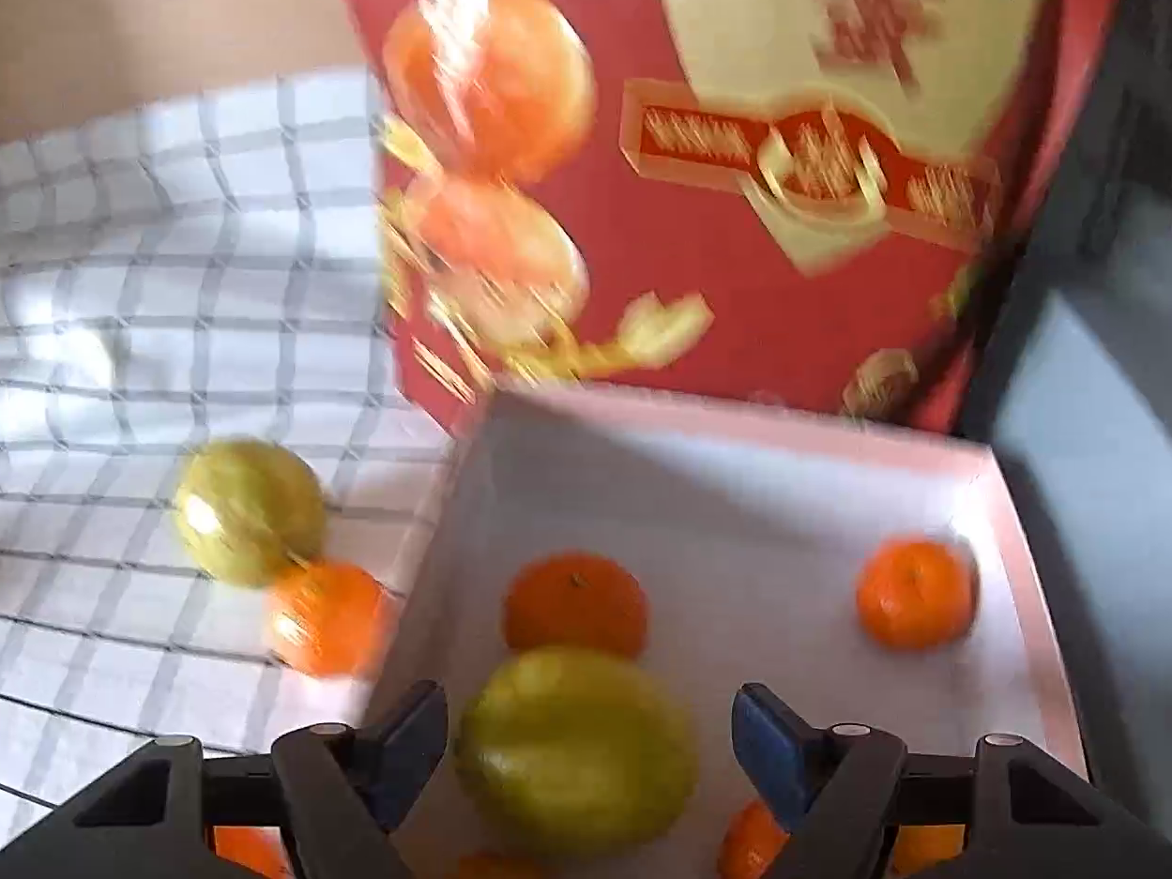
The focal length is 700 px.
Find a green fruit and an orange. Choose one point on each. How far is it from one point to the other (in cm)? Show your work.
Green fruit: pixel (248, 505), depth ≈ 22.8 cm
Orange: pixel (576, 598), depth ≈ 22.1 cm
Offset in the image plane ≈ 12.0 cm
Depth offset = 22.8 − 22.1 = 0.7 cm
Distance = √(offset in the image plane² + depth offset²) = √(12.0² + 0.7²) = 12.0 cm
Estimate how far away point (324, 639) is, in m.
0.222
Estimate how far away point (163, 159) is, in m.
0.292
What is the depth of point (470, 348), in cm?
27.6
